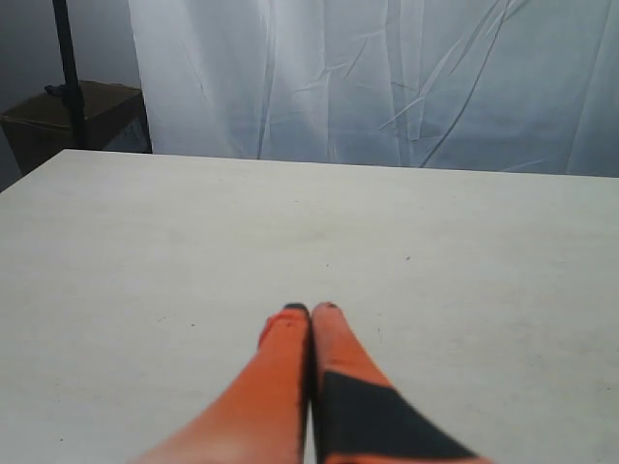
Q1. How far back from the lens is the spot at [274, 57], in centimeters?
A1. Maybe 77.0 centimeters.

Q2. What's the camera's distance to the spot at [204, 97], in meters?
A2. Depth: 0.798 meters.

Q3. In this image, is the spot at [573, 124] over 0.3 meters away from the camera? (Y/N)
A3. Y

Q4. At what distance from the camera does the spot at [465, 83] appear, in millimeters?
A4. That's 768 millimeters.

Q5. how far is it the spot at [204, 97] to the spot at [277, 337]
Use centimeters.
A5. I'd say 75.4 centimeters.

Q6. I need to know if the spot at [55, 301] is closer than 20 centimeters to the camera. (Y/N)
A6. N

